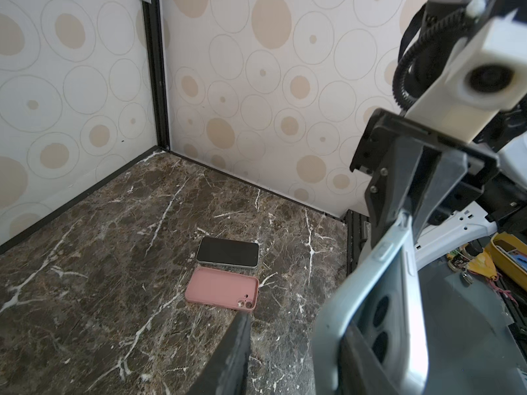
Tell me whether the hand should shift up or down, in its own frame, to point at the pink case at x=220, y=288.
down
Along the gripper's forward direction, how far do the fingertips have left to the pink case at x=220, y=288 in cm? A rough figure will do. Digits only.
29
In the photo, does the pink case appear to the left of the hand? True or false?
true
